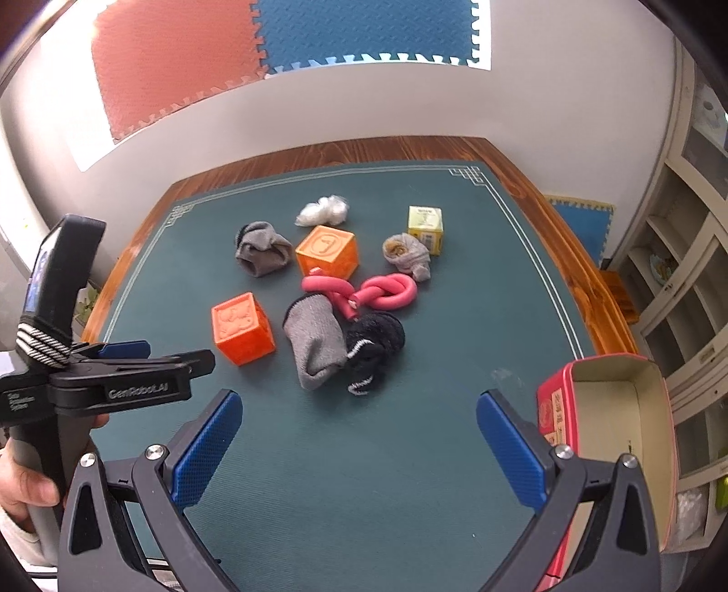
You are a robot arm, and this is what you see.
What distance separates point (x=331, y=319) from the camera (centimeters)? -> Close to 27.6 centimeters.
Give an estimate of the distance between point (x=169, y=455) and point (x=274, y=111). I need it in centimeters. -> approx 80.0 centimeters
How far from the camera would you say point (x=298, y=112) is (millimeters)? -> I'd say 598 millimeters.
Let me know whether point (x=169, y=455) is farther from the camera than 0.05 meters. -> yes
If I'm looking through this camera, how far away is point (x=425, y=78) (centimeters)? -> Roughly 52.5 centimeters.
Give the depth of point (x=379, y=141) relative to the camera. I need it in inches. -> Approximately 25.2 inches.
